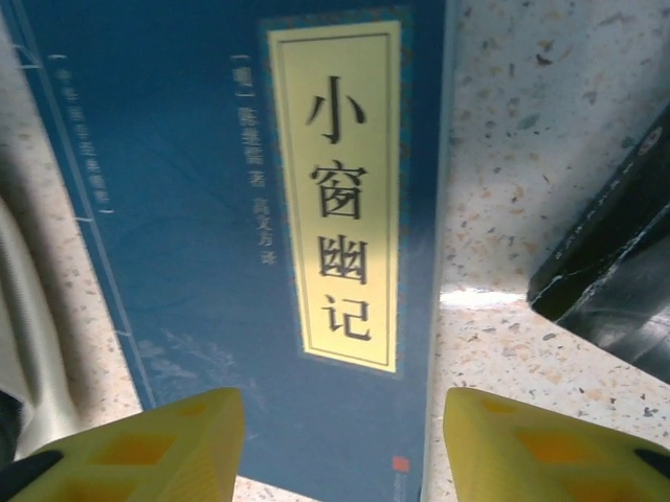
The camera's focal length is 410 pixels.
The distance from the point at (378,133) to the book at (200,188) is 2.2 inches.
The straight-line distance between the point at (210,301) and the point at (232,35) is 3.2 inches.
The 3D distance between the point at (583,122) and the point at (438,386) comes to 3.4 inches.
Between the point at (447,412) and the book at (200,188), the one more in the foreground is the point at (447,412).
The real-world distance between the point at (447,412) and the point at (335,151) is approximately 2.6 inches.
